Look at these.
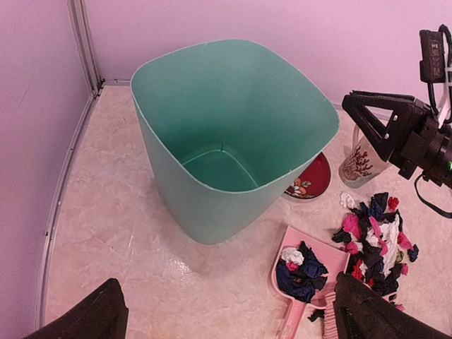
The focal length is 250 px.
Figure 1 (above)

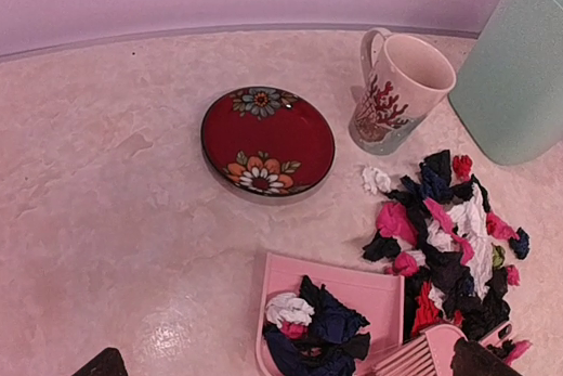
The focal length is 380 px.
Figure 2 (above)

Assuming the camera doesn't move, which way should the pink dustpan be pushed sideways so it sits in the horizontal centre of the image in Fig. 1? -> left
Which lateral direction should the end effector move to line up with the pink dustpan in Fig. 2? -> right
